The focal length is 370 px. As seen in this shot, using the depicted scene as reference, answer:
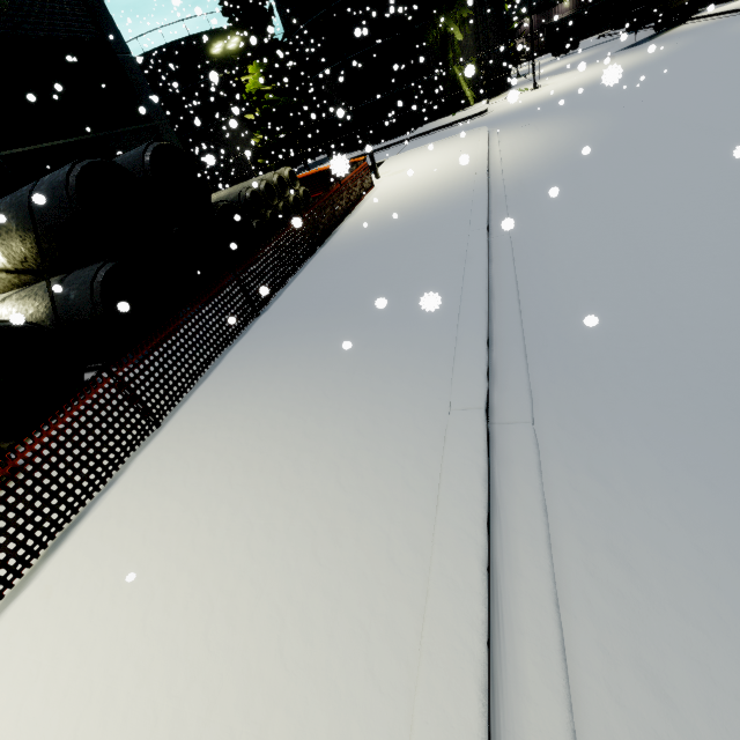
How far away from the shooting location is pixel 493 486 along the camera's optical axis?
3055 millimetres

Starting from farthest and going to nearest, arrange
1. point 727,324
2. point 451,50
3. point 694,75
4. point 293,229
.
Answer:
point 451,50 > point 694,75 > point 293,229 > point 727,324

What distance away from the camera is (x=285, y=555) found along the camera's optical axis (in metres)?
2.94

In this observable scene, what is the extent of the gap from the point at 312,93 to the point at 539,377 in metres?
37.5

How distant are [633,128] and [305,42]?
98.8 feet

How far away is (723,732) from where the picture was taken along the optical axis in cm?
175

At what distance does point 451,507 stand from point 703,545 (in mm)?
1569

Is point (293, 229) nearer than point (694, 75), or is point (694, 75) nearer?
point (293, 229)

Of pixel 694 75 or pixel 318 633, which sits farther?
pixel 694 75

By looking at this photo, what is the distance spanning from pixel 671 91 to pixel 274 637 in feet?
60.9

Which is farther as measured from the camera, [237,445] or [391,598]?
[237,445]

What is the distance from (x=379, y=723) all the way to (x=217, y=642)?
1275 millimetres

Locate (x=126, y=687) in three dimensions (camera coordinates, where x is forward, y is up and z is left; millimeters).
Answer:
(2531, -2171, 1665)

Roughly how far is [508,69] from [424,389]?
130 ft

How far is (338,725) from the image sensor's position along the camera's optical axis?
6.61ft

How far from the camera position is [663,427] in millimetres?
3059

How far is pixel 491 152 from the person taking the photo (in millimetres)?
13797

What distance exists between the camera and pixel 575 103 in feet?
55.1

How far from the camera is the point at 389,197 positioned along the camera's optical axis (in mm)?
12406

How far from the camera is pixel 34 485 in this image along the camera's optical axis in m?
3.82

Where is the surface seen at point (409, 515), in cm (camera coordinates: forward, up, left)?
(286, -112, -31)

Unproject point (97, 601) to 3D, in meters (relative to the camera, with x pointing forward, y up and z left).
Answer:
(3.16, -1.98, 2.33)

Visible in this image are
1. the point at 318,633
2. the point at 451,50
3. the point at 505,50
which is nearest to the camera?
the point at 318,633
